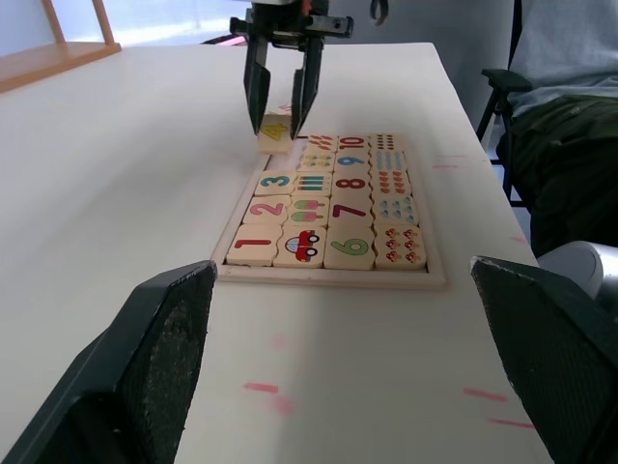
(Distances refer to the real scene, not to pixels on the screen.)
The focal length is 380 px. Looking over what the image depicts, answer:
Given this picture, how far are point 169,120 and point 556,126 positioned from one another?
800 mm

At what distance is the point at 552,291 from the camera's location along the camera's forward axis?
0.238 ft

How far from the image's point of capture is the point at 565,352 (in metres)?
0.067

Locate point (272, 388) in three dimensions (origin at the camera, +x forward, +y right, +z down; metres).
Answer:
(0.159, -0.016, 0.066)

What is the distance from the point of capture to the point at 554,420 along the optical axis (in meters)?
0.070

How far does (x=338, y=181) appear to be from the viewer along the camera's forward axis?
0.937 feet

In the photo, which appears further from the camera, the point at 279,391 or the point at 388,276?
the point at 388,276

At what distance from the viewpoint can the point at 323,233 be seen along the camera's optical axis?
234 mm

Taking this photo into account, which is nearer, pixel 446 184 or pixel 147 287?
pixel 147 287

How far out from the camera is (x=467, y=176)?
298 millimetres

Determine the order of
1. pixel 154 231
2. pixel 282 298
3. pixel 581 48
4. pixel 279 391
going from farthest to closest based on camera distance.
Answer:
pixel 581 48
pixel 154 231
pixel 282 298
pixel 279 391

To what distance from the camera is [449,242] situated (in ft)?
0.761

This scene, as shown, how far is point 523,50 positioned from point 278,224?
38.67 inches

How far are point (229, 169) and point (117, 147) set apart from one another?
13.7 centimetres

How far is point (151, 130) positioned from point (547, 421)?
42.1cm

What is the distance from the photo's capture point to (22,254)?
0.238m

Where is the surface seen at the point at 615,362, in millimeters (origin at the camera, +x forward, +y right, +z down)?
(58, 47, 20)

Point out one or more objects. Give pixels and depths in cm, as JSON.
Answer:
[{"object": "puzzle board", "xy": [328, 279], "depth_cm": 20.5}]
